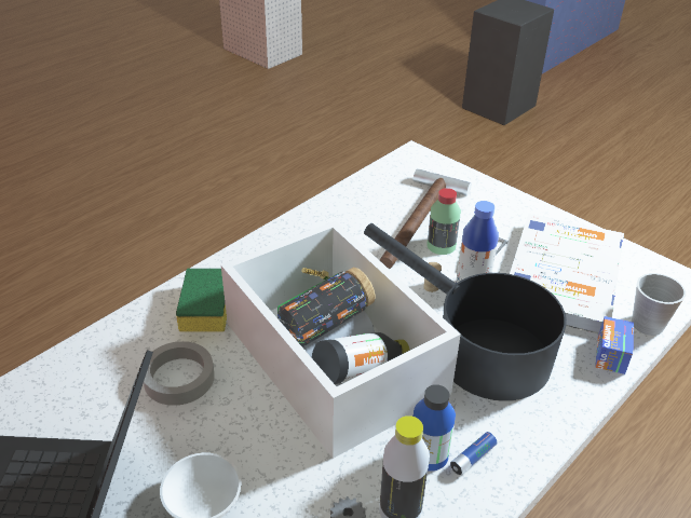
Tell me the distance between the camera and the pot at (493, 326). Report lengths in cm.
118.5
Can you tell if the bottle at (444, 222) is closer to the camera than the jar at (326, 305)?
no
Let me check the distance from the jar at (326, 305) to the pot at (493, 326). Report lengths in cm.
29.9
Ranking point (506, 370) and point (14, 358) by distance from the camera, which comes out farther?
point (14, 358)
